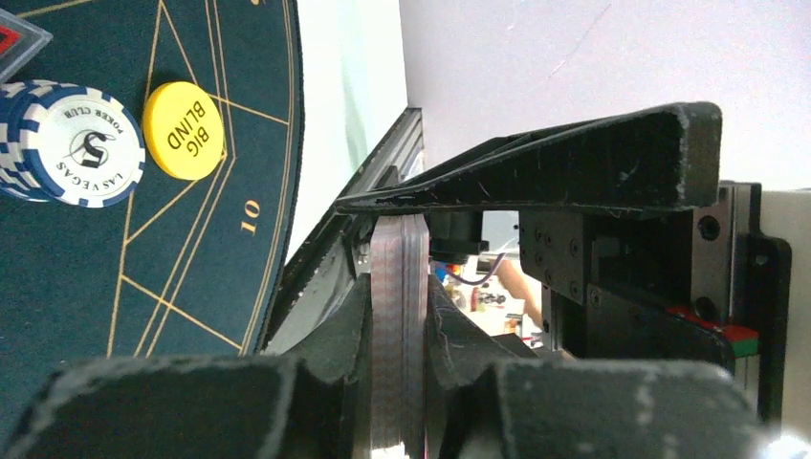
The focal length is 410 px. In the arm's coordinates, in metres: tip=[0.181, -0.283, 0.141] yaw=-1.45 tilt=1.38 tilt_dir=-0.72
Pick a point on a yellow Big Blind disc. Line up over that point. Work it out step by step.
Yellow Big Blind disc: at (184, 133)
Going straight down, the gripper lands at: (111, 258)
Gap right in the picture ≈ 0.042 m
Gap up in the picture ≈ 0.057 m
Picture right, in the arm's axes = (cos(yaw), sin(yaw)) = (cos(-1.45), sin(-1.45)) = (0.121, -0.993)
Picture up, in the arm's axes = (-sin(yaw), cos(yaw)) = (0.993, 0.121)
Move = gap right · picture right + gap up · picture up = 0.042 · (0.121, -0.993) + 0.057 · (0.993, 0.121) = (0.062, -0.035) m
Target = tip + move = (0.181, -0.283) + (0.062, -0.035) = (0.243, -0.318) m
Length of the move = √(0.062² + (-0.035)²) = 0.071 m
Lined up to begin with (within 0.02 m)? 0.071 ≥ 0.02, so no
